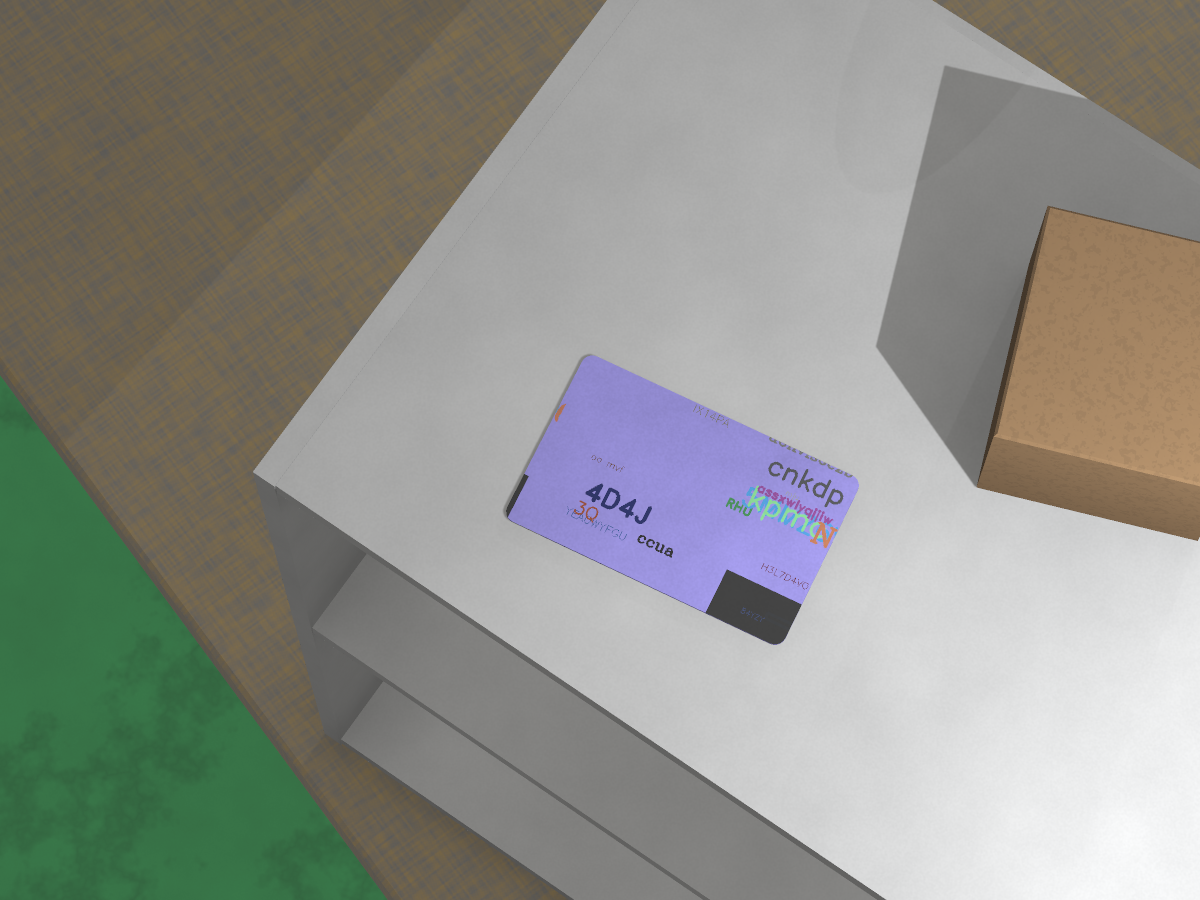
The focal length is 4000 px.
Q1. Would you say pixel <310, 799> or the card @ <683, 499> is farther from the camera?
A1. Pixel <310, 799>.

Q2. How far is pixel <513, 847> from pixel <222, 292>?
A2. 0.24m.

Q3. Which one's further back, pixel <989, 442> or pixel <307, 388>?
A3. Pixel <307, 388>.

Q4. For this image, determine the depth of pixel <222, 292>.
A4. 1.49m.

